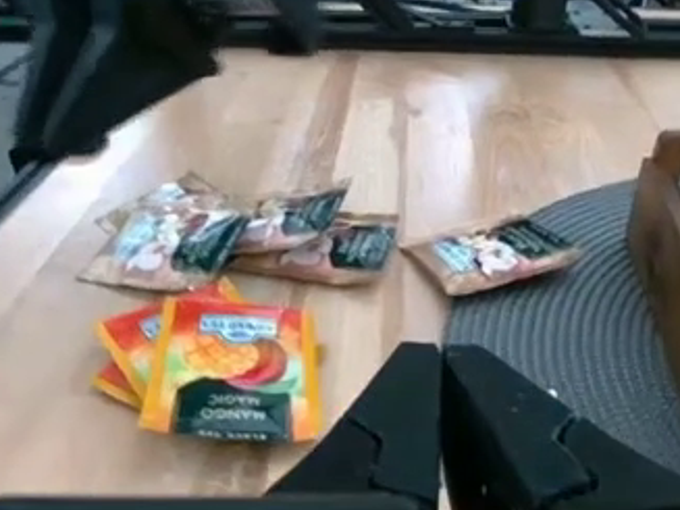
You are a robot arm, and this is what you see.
From the camera's point of view, is the spot at x=566, y=123 or the spot at x=581, y=173 farther away? Answer in a sentence. Between the spot at x=566, y=123 and the spot at x=581, y=173, the one that lies farther from the camera is the spot at x=566, y=123.
What's the range from the camera to the spot at x=643, y=177, in cm? Answer in a sentence. Measured from the camera, the spot at x=643, y=177 is 34 cm away.
Is the gap between the camera and the spot at x=487, y=388 smaller than 20 cm? Yes
The spot at x=566, y=123 from the spot at x=670, y=277, distance, in cm? Answer in a sentence. A straight line from the spot at x=566, y=123 to the spot at x=670, y=277 would be 24 cm long.
what is distance of the spot at x=11, y=309 to the camera
Measure in cm. Answer in a sentence. The distance from the camera to the spot at x=11, y=309 is 33 cm.
How far is the spot at x=643, y=177 to the spot at x=11, y=309, in cm? Answer in a sentence. The spot at x=11, y=309 lies at a distance from the spot at x=643, y=177 of about 32 cm.
How far is the spot at x=581, y=173 to the spot at x=516, y=427, in cm? Answer in a sentence. The 3D distance between the spot at x=581, y=173 and the spot at x=516, y=427 comes to 39 cm.
Give the depth of the spot at x=516, y=427 relative to the camera. Measure in cm. Answer in a sentence. The estimated depth of the spot at x=516, y=427 from the camera is 7 cm.
